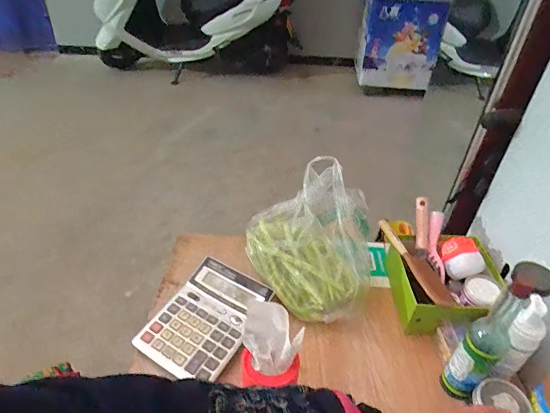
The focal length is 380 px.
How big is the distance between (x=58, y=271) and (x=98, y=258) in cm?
14.2

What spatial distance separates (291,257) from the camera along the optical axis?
66.9 centimetres

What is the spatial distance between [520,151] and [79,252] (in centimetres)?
141.0

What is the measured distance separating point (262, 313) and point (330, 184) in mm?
344

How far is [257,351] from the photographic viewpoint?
438 millimetres

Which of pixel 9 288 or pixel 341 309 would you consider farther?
pixel 9 288

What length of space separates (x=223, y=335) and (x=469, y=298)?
0.411 m

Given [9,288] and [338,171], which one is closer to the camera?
[338,171]

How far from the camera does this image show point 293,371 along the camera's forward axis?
0.440 metres

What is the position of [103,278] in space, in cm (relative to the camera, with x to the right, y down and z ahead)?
(-66.6, 27.8, 148.4)

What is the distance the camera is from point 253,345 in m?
0.433

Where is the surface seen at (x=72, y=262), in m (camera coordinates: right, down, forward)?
(-0.756, 0.209, 1.432)

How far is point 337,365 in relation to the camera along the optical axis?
23.28 inches

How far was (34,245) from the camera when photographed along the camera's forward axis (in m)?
1.349

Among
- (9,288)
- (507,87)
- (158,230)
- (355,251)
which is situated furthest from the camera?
(158,230)

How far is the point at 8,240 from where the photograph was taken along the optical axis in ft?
4.316

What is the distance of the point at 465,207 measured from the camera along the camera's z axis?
0.743m

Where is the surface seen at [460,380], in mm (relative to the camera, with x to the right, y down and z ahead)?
(260, 244, 536)

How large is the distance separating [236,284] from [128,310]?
1.042m

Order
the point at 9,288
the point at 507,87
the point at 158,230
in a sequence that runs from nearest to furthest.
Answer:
the point at 507,87
the point at 9,288
the point at 158,230

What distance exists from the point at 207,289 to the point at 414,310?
345 millimetres

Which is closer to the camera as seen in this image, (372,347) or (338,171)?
(372,347)

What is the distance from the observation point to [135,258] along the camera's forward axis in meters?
1.527
